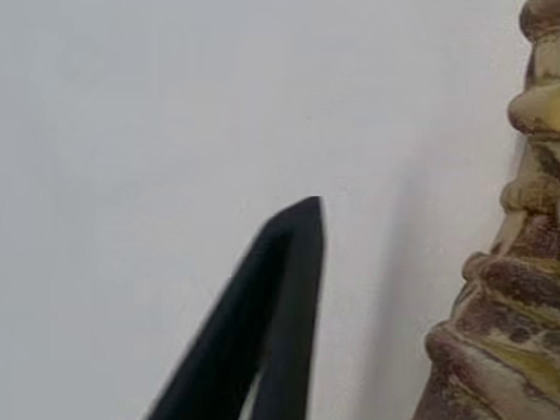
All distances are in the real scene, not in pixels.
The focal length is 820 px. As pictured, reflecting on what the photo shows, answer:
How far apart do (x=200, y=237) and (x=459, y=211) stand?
0.205 feet

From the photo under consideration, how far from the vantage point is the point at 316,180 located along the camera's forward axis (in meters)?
0.194

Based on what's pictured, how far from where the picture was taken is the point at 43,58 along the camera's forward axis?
0.220m

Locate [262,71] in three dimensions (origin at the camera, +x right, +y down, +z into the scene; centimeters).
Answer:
(-0.3, -3.3, 20.0)

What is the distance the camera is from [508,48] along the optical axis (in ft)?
0.592

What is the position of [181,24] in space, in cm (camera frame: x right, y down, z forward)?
(-2.2, -4.4, 20.8)

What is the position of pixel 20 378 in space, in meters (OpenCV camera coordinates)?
(-0.062, 0.042, 0.216)

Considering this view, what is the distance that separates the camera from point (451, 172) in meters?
0.183

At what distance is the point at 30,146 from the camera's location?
0.720ft

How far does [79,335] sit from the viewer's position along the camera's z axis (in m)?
0.212

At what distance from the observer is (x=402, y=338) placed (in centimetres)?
18.4

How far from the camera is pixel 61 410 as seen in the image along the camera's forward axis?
212 millimetres

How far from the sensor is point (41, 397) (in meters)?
0.214

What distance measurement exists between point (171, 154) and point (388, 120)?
5.4 centimetres

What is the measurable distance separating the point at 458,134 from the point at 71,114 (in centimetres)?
9.6

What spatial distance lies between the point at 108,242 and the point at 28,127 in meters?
0.036

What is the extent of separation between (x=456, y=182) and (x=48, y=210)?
0.334ft
